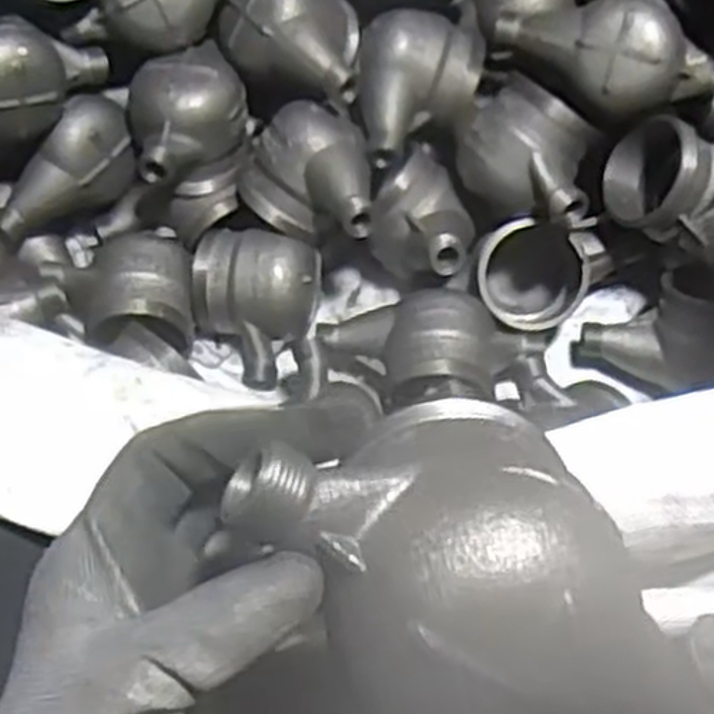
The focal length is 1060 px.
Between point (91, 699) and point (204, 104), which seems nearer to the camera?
point (91, 699)

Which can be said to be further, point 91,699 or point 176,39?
point 176,39

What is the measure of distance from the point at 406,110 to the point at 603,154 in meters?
0.142

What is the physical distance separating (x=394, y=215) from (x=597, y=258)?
0.493ft

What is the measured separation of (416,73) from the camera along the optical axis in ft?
2.432

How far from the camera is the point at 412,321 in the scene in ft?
2.356

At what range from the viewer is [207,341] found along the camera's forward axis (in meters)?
0.785

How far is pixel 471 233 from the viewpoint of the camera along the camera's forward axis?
2.487 feet

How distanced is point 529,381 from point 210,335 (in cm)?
23.8

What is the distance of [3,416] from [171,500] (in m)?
0.218

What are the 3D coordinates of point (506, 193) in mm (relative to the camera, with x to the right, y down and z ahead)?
(101, -110, 719)

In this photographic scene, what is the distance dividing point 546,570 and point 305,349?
0.475 metres

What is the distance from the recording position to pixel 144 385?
1.677 feet

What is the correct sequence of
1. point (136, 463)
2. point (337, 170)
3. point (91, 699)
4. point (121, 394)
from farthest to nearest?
point (337, 170) > point (121, 394) > point (136, 463) > point (91, 699)

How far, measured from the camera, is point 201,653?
0.821 ft

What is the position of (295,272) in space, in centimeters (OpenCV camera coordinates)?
(-4.3, -5.9, 74.0)

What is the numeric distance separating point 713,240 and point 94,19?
444mm

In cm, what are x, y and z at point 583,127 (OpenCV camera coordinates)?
(15.1, -15.3, 71.4)

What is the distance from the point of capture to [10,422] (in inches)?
18.59

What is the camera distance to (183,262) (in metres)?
0.748

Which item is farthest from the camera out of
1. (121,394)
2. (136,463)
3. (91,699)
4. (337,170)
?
(337,170)

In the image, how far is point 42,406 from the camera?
1.592 ft
